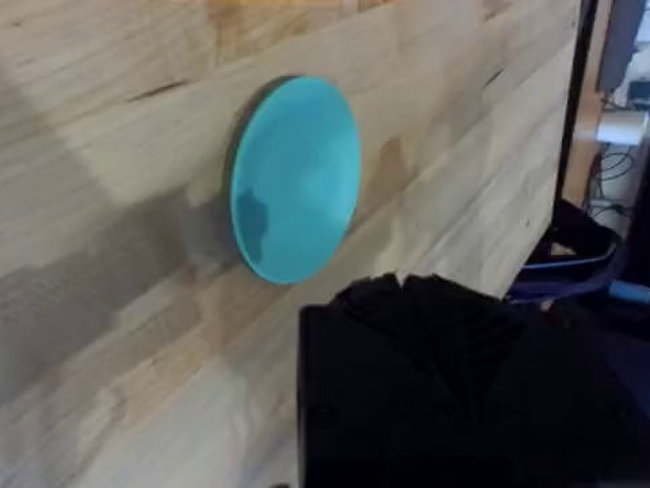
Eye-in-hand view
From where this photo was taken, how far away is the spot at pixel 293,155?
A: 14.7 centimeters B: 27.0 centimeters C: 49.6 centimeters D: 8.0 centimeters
B

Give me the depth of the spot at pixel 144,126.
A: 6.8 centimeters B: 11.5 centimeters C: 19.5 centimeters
C

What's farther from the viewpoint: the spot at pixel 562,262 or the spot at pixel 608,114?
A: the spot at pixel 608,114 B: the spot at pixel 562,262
A

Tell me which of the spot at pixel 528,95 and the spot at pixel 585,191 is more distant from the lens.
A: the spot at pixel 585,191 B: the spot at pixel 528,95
A

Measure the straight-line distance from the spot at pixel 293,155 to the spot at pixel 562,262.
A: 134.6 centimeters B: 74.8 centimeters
A

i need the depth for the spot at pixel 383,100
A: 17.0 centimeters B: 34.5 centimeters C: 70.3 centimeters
B

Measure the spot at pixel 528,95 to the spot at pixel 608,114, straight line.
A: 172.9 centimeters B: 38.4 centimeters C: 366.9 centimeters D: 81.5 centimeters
A

